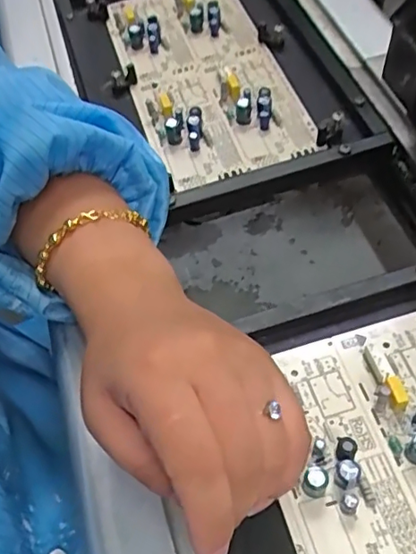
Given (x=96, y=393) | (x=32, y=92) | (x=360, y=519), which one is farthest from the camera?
(x=32, y=92)

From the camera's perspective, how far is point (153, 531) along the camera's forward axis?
9.22 inches

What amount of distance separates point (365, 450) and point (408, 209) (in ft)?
0.537

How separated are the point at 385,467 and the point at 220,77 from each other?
0.862 feet

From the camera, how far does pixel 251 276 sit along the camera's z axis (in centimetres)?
43.4

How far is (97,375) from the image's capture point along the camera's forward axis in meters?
0.198

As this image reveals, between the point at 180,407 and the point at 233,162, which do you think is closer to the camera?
the point at 180,407

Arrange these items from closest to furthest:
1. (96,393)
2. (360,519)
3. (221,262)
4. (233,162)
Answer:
(96,393), (360,519), (233,162), (221,262)

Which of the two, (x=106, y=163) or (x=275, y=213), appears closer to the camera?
(x=106, y=163)

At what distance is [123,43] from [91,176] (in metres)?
0.177

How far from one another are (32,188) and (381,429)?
7.56 inches

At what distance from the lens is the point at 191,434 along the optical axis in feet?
0.566

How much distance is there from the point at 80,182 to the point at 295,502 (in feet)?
0.587

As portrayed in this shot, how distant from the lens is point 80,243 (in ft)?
0.822

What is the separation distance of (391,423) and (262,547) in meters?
0.080

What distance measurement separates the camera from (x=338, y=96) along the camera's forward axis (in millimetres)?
361

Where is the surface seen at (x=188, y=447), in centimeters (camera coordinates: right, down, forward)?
(-0.6, 5.1, 17.0)

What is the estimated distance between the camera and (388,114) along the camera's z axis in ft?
1.144

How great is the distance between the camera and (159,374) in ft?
0.597

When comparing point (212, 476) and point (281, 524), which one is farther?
point (281, 524)

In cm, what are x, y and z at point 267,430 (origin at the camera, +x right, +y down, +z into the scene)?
(2.1, 5.3, 19.5)

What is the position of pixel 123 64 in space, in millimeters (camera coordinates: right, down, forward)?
(-59, -148, 396)

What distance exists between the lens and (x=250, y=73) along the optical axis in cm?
38.6
